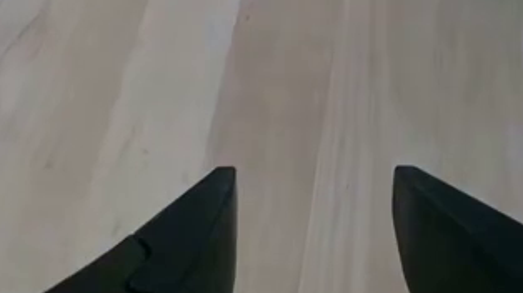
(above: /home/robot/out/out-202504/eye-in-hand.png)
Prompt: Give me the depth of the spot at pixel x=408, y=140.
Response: about 22.2 centimetres

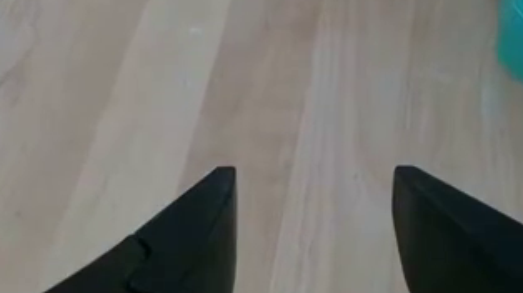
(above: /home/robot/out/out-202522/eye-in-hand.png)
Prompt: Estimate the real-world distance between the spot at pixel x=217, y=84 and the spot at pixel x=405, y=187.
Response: about 17.4 centimetres

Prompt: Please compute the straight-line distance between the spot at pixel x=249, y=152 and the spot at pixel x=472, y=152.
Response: about 9.8 centimetres

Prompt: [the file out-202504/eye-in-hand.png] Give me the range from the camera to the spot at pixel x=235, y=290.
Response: about 21.0 centimetres

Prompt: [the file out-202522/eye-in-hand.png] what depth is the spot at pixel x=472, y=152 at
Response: about 23.5 centimetres

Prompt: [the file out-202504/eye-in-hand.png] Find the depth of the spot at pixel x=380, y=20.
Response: about 24.3 centimetres

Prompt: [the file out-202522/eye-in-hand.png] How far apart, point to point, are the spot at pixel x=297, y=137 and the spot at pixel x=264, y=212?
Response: about 3.8 centimetres

